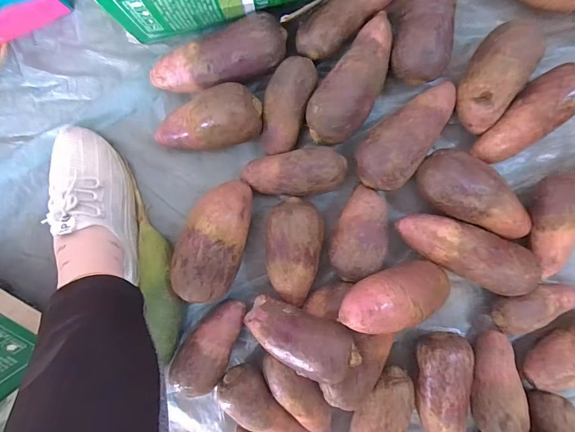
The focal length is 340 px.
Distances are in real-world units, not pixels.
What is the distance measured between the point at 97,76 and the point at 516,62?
0.539 metres

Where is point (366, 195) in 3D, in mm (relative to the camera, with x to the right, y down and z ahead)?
(101, -26, 430)

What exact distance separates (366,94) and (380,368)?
351mm

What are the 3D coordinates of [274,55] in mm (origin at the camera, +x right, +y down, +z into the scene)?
(-16, -200, 421)

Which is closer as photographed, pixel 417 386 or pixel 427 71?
pixel 427 71

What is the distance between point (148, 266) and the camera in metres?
0.459

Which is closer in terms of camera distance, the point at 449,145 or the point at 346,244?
the point at 346,244

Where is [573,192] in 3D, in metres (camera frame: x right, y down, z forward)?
(0.343, -0.028, 0.404)

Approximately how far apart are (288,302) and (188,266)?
0.139 metres

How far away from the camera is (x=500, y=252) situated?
418mm

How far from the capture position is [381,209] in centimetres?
43.0

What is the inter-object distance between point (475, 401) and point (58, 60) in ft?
2.414

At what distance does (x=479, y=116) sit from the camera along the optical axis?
0.422m

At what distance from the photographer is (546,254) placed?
1.435ft

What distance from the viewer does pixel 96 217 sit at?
417mm

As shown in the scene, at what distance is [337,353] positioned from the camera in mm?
383

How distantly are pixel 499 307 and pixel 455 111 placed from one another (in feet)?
0.879

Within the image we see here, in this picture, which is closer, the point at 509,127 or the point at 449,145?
the point at 509,127

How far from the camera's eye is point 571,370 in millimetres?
432

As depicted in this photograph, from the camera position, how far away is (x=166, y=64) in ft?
1.403

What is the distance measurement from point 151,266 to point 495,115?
48.4 centimetres
